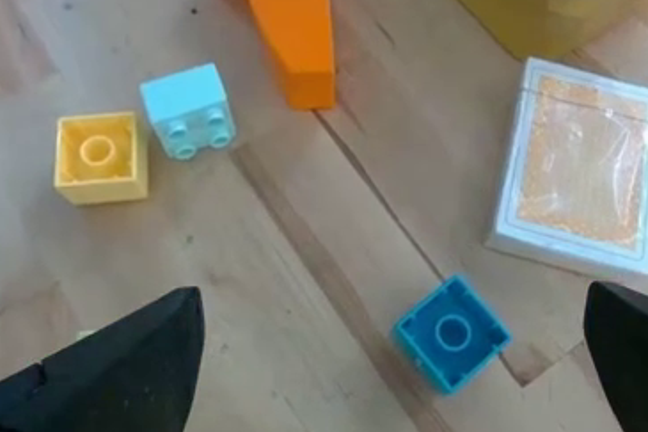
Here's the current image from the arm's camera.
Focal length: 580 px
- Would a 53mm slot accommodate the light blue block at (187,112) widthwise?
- yes
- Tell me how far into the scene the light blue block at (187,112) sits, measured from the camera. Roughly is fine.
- 232mm
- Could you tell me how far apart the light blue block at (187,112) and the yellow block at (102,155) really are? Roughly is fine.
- 42mm
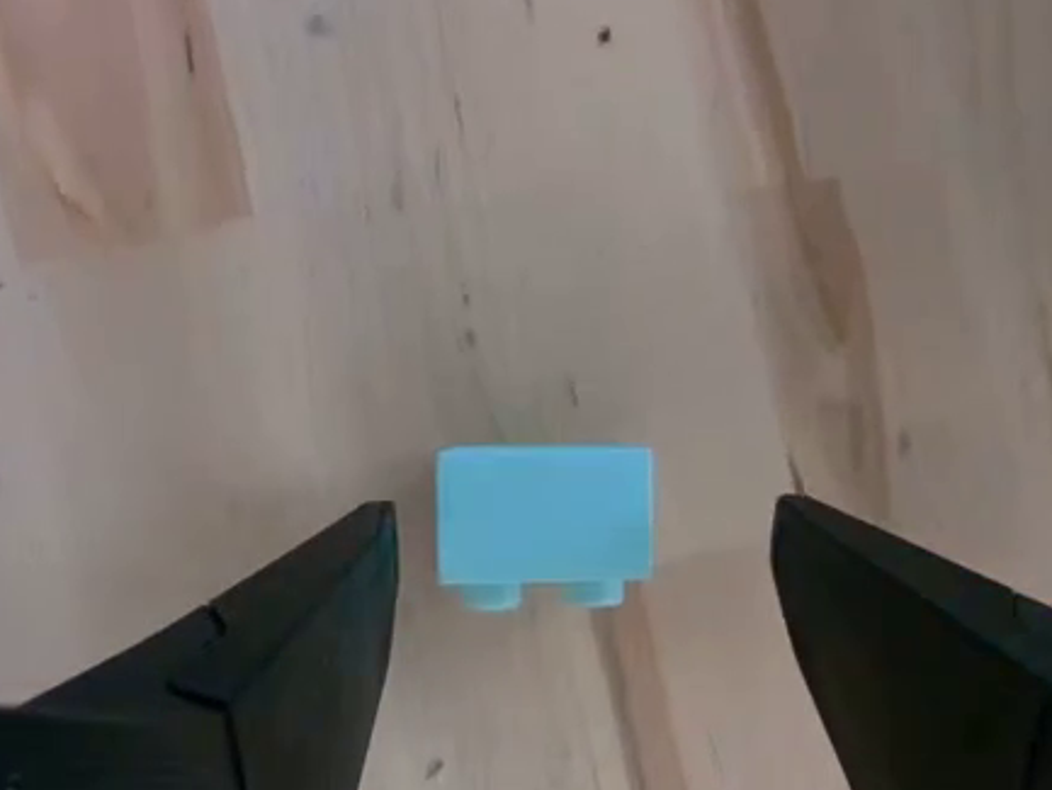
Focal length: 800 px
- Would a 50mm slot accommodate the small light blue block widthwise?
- yes
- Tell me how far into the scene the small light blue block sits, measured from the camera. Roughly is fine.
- 116mm
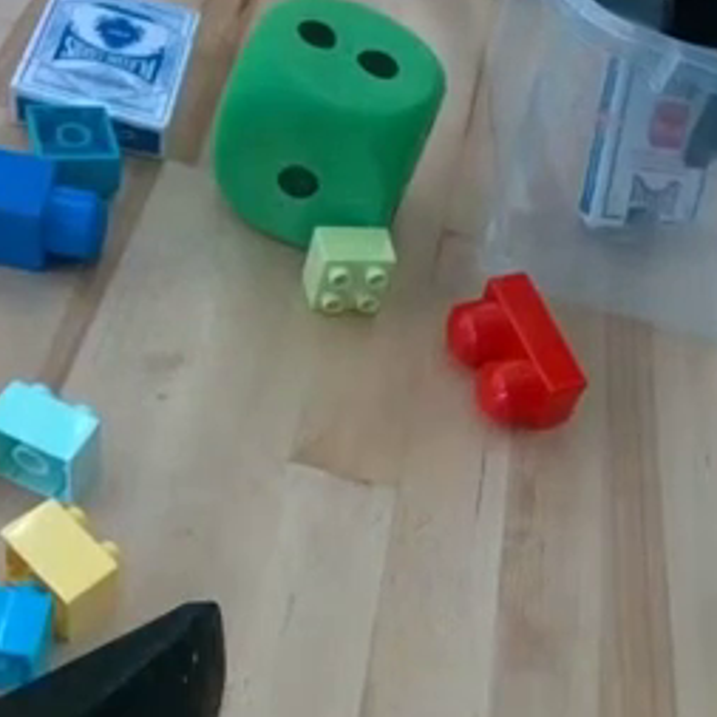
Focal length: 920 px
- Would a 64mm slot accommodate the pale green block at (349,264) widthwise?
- yes
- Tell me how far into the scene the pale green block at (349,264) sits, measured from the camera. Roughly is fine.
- 383mm
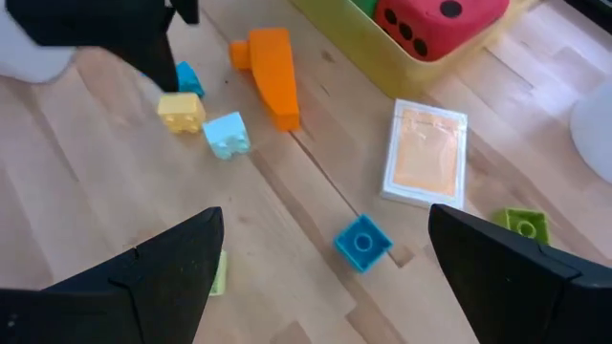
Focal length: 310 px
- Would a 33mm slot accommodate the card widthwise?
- no
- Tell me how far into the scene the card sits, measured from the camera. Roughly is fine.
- 263mm
